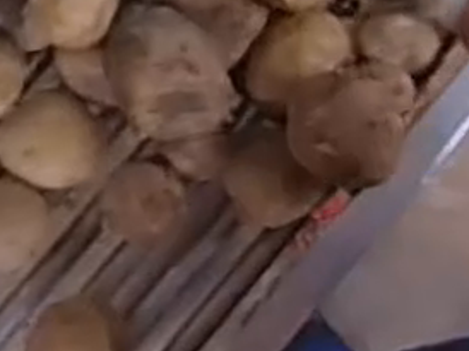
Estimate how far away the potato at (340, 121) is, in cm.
67.5
